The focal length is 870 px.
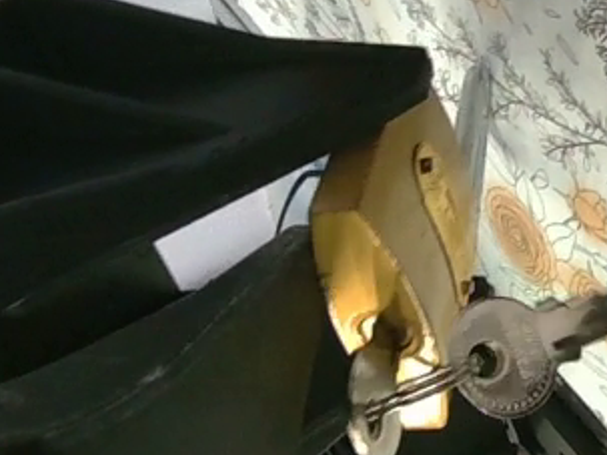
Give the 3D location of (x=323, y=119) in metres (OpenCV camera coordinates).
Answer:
(0.004, -0.018, 0.144)

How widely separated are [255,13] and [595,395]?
10.91 inches

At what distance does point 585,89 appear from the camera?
0.683ft

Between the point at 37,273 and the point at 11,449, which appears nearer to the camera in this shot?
the point at 11,449

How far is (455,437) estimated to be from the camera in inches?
13.46

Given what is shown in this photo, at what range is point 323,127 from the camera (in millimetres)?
145

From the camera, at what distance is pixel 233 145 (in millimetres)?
141

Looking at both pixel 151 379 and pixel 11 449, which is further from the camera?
pixel 151 379

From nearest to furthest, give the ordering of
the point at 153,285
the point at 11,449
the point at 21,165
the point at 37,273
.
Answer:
the point at 11,449
the point at 37,273
the point at 21,165
the point at 153,285

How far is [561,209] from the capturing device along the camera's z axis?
0.823ft

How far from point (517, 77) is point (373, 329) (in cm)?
11.3

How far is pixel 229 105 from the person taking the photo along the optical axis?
0.503 feet

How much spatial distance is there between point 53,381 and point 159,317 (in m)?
0.020

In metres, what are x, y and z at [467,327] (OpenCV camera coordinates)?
(0.028, 0.017, 0.147)

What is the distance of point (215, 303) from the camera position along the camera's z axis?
10.9 centimetres

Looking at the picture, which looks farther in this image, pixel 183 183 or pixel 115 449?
pixel 183 183

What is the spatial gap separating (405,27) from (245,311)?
20.7 cm

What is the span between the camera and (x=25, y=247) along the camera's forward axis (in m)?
0.134

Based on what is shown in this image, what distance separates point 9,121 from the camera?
15.8 centimetres

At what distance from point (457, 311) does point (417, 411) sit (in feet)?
0.063

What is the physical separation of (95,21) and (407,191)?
0.067 meters

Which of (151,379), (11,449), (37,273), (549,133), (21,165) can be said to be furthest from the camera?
(549,133)

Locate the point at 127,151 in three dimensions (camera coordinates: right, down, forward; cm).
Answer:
(-2.8, -1.3, 15.0)
